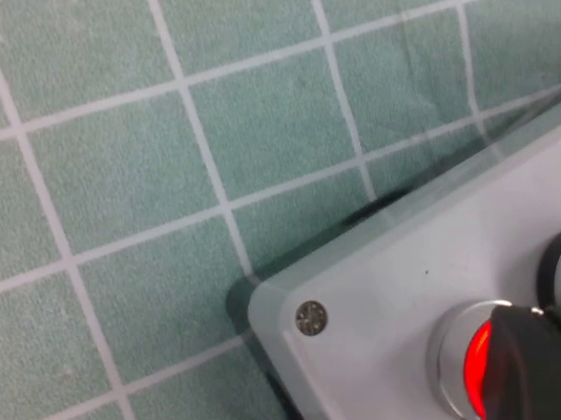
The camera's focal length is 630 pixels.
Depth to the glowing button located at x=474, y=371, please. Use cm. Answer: I'd say 12.4 centimeters.
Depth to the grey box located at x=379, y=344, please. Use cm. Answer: I'd say 12.7 centimeters.
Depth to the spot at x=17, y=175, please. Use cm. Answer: I'd say 17.3 centimeters.
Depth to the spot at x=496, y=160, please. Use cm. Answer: I'd say 14.2 centimeters.
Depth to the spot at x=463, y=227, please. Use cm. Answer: I'd say 13.4 centimeters.
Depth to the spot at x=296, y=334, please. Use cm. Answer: I'd say 12.4 centimeters.
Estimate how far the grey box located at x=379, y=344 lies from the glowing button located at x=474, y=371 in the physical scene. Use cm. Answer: Close to 1.9 centimeters.
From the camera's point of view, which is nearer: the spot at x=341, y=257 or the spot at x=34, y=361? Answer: The spot at x=341, y=257 is in front.
